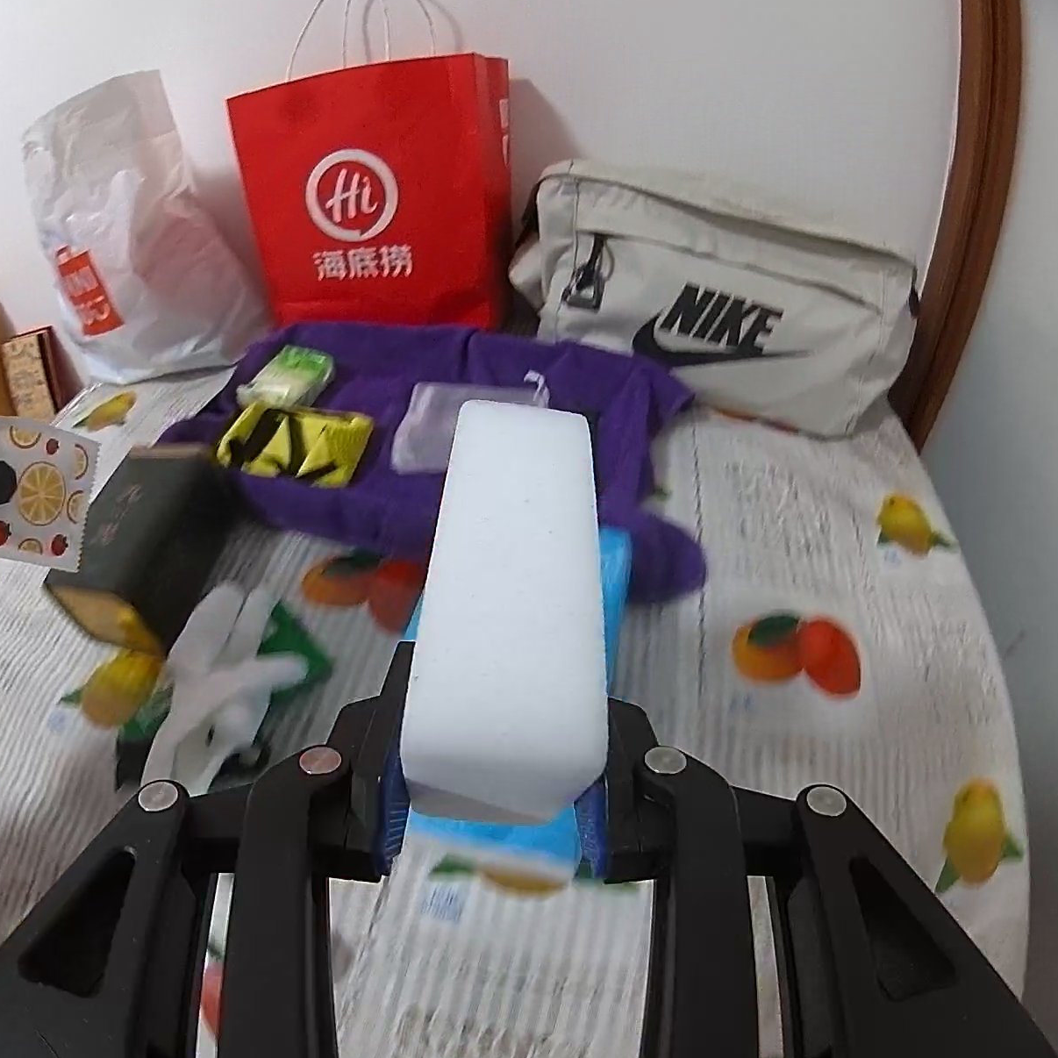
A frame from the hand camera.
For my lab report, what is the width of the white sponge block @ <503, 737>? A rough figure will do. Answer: Around 32 mm across.
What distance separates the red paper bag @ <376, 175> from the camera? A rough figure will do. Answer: Depth: 373 mm.
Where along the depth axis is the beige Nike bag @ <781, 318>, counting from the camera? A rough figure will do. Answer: Maybe 352 mm.
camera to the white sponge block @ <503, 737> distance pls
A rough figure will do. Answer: The depth is 76 mm.
